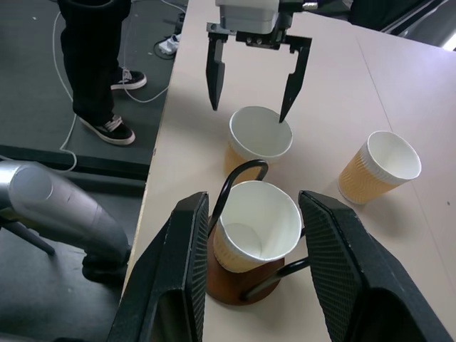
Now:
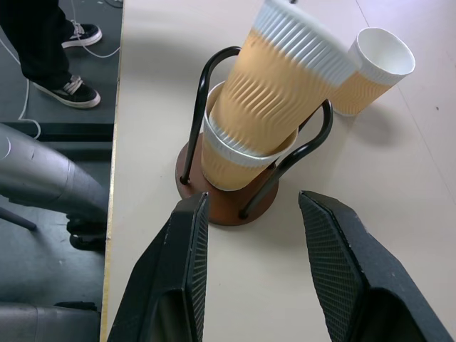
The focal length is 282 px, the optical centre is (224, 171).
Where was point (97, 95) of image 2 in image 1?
[133, 134]
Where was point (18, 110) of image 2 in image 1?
[61, 141]
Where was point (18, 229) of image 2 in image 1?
[38, 252]
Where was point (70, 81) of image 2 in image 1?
[111, 120]
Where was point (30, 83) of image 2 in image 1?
[77, 117]
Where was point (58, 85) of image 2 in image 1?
[100, 122]
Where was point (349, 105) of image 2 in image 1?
[358, 195]
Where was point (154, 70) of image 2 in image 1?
[185, 144]
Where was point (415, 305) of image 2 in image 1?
on the gripper
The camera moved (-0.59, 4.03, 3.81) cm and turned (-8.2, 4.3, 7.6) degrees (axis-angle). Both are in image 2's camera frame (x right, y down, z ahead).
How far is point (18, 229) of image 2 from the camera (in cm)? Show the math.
Match in image 1: (38, 252)
Lens distortion: small
Without the rotation = (38, 252) rotated by (8.2, -4.3, -7.6) degrees = (24, 238)
Disparity in y = 238 - 229 = 9 px, too small to triangulate
Depth ≈ 95.4 cm
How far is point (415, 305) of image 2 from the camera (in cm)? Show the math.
Match in image 1: it moves with the camera, so can't triangulate
Depth ≈ 5.5 cm
